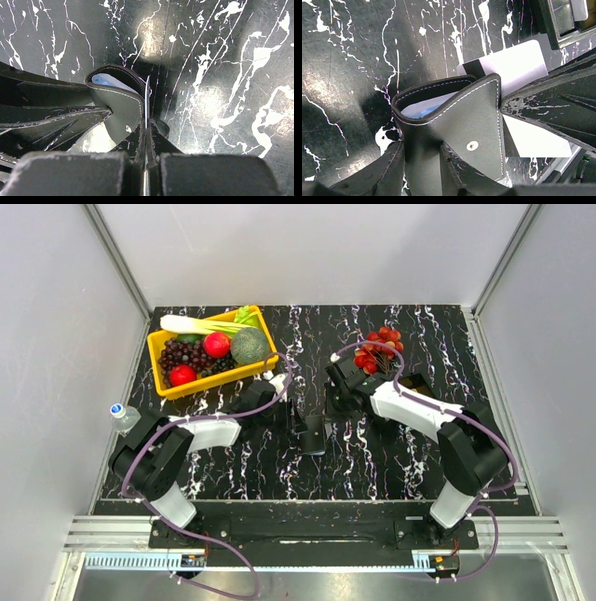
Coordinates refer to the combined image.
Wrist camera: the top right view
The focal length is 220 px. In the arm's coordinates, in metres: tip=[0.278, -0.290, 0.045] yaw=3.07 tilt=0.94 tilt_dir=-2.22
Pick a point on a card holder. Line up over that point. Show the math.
Card holder: at (468, 122)
Going straight down, the gripper lands at: (421, 146)
Error right in the picture ≈ 0.023 m
Error up in the picture ≈ 0.018 m
Picture right, in the arm's axes = (cos(yaw), sin(yaw)) = (cos(3.07), sin(3.07)) = (-0.997, 0.072)
Picture up, in the arm's axes = (-sin(yaw), cos(yaw)) = (-0.072, -0.997)
Move = error right × picture right + error up × picture up = 0.023 × (-0.997, 0.072) + 0.018 × (-0.072, -0.997) = (-0.024, -0.016) m
Target = tip + move = (0.278, -0.290) + (-0.024, -0.016) = (0.254, -0.306) m
Length of the move = √((-0.024)² + (-0.016)²) = 0.029 m
Already lined up (within 0.02 m)? 0.029 ≥ 0.02, so no
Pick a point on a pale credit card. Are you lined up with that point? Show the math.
Pale credit card: at (518, 66)
Going straight down, the gripper lands at: (421, 146)
Error right in the picture ≈ 0.037 m
Error up in the picture ≈ 0.053 m
Picture right, in the arm's axes = (cos(yaw), sin(yaw)) = (cos(3.07), sin(3.07)) = (-0.997, 0.072)
Picture up, in the arm's axes = (-sin(yaw), cos(yaw)) = (-0.072, -0.997)
Move = error right × picture right + error up × picture up = 0.037 × (-0.997, 0.072) + 0.053 × (-0.072, -0.997) = (-0.041, -0.050) m
Target = tip + move = (0.278, -0.290) + (-0.041, -0.050) = (0.237, -0.340) m
Length of the move = √((-0.041)² + (-0.050)²) = 0.065 m
Lined up (within 0.02 m)? 0.065 ≥ 0.02, so no
